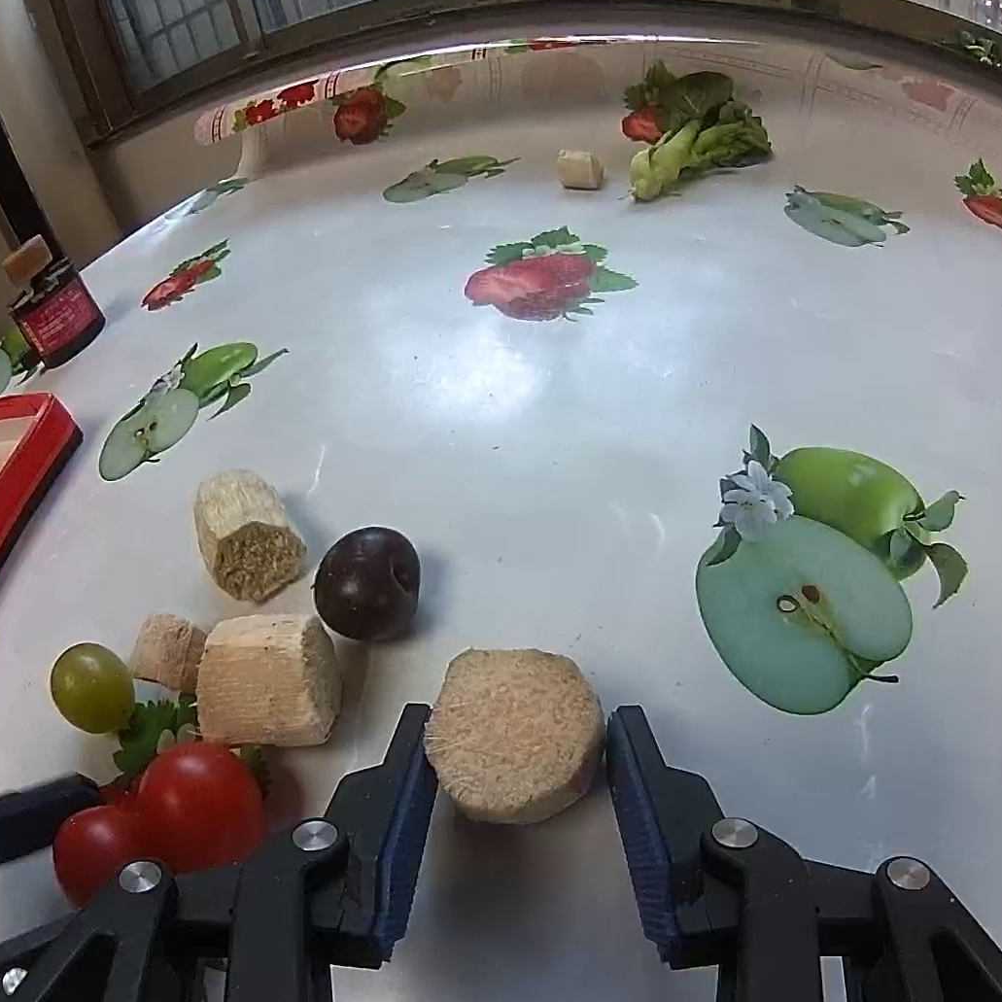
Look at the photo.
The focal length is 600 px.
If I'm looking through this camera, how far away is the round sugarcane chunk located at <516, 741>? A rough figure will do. 4 inches.
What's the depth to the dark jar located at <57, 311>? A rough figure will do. 11 inches.
